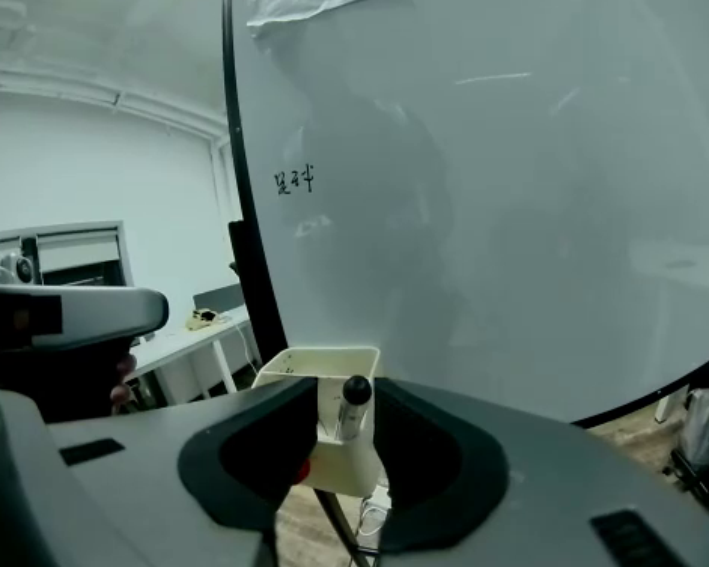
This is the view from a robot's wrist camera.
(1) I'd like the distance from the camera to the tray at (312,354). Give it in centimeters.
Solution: 25.3
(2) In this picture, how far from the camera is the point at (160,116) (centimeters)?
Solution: 144.0
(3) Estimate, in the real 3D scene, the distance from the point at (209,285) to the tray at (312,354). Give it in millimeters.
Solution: 2326
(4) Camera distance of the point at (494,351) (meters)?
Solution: 0.203
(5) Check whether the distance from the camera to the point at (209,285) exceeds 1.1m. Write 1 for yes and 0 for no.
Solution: 1
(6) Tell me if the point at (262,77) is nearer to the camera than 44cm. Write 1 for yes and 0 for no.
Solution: 1
